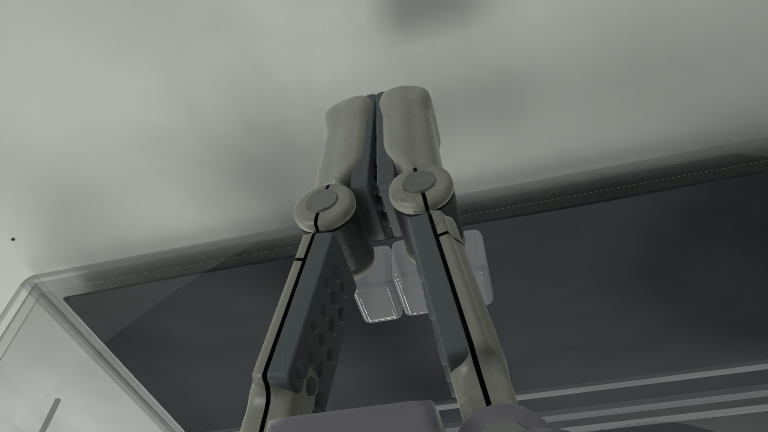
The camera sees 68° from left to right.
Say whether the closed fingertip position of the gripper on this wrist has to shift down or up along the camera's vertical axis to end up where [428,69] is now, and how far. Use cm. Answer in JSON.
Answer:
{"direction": "up", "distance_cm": 2.8}

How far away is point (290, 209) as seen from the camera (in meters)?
0.198

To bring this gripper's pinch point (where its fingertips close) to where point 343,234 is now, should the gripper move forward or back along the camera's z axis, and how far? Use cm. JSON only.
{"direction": "back", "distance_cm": 2.3}

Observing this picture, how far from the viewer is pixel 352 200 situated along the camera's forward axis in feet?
0.348

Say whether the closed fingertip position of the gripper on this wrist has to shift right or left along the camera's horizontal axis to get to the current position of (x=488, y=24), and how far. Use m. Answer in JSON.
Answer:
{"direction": "right", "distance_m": 0.028}

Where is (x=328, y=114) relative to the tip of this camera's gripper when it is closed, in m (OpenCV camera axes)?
(-0.013, -0.010, 0.004)

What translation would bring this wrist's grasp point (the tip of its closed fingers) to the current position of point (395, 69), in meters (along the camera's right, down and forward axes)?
(0.004, -0.028, 0.035)

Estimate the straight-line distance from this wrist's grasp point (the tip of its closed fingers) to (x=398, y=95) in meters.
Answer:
0.014

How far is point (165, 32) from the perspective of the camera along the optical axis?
0.157 m

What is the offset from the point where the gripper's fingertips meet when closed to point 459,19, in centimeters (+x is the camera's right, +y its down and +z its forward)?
(2.1, -3.9, 2.5)

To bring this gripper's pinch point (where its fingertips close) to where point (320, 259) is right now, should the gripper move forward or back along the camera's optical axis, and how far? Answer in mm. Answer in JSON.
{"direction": "back", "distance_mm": 32}

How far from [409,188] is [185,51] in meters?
0.093

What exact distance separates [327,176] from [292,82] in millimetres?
62

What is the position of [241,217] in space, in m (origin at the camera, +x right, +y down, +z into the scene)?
(-0.050, 0.001, 0.201)

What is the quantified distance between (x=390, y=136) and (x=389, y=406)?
0.065m

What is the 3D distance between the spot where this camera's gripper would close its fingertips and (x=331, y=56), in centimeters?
4.8

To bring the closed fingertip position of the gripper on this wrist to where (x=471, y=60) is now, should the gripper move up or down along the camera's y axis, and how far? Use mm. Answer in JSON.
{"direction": "up", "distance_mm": 30}

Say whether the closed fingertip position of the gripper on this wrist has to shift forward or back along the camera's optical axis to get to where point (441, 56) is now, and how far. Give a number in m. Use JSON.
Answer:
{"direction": "forward", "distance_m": 0.032}

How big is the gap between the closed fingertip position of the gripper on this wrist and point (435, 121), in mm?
15

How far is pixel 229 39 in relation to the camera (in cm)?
15.8
